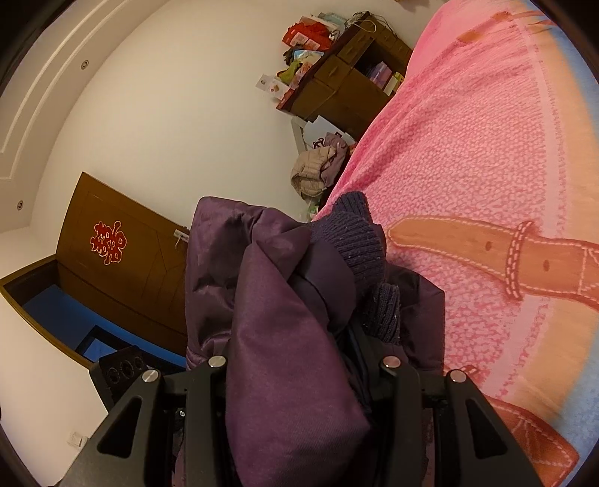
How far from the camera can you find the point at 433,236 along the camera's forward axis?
7.78 inches

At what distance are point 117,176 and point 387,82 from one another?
2173 mm

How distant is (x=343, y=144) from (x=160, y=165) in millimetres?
1337

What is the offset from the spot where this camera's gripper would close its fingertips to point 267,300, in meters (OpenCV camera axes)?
(-0.015, -0.020, -0.041)

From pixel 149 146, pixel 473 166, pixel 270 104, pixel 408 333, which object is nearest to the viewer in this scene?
pixel 408 333

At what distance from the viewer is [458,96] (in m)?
0.174

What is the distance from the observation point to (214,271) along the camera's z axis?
131 mm

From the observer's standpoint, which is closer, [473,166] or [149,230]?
[473,166]

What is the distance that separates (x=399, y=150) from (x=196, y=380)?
0.297 m

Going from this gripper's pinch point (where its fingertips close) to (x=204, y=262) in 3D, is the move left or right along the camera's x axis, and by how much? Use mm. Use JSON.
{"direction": "left", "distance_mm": 60}

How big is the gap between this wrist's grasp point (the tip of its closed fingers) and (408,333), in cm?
7.4

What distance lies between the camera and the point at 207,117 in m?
1.392

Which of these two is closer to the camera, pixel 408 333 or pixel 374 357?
pixel 374 357

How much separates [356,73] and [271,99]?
2.321 ft

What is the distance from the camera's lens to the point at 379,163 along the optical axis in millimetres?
263

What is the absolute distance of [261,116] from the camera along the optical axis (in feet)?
4.955

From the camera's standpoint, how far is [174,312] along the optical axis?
1678 mm

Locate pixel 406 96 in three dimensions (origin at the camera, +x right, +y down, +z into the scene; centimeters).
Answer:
(16.6, -25.5, 27.2)

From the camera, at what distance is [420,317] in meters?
0.142

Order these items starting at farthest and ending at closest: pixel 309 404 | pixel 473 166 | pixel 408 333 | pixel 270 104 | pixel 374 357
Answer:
pixel 270 104 > pixel 473 166 > pixel 408 333 > pixel 374 357 > pixel 309 404

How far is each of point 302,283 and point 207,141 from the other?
173.5 centimetres

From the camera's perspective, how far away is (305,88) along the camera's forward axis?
3.829 ft

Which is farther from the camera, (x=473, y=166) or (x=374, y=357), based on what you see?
(x=473, y=166)

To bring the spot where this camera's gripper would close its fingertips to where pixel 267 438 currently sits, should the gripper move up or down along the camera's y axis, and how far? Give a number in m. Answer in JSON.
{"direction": "down", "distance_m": 0.018}

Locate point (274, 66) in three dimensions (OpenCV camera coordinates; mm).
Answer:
(-223, -1584, 1419)

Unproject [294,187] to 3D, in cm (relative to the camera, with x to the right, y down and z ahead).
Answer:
(-4.9, -50.9, 164.1)

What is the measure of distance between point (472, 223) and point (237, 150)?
1.679 metres
